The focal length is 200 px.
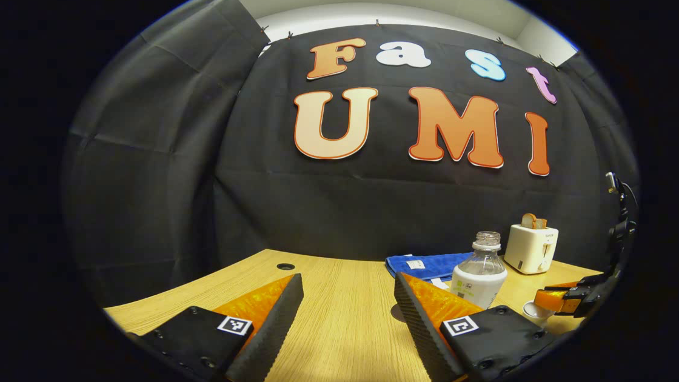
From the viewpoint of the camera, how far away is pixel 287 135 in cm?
67.5

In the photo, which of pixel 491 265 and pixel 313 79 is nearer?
pixel 491 265

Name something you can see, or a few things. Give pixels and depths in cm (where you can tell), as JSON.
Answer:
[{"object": "white toaster", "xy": [531, 248]}, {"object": "folded blue towel", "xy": [427, 264], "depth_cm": 51.3}, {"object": "capless water bottle", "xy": [479, 271]}, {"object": "light wood-grain table", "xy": [348, 329], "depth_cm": 25.0}]

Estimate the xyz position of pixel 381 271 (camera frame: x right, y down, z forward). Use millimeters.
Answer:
(124, 277, 534)

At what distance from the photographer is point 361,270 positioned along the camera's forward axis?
0.543 metres

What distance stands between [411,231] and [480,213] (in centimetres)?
26.4

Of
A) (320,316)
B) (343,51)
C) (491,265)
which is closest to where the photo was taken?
(491,265)

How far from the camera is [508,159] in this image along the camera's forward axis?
1.618ft

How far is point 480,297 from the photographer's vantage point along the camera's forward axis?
123 millimetres

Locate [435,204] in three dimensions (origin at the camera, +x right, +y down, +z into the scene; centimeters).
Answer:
(31.6, 4.8, 58.3)

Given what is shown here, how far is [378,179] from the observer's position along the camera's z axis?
61.4cm

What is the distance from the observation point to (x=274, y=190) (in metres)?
0.665

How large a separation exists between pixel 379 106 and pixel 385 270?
0.626 m

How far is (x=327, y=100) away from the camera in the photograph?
2.187ft

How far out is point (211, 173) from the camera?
2.124 feet

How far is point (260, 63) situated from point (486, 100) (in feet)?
3.485

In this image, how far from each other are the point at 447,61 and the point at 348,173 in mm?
729

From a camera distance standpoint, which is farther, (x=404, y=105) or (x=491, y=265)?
(x=404, y=105)
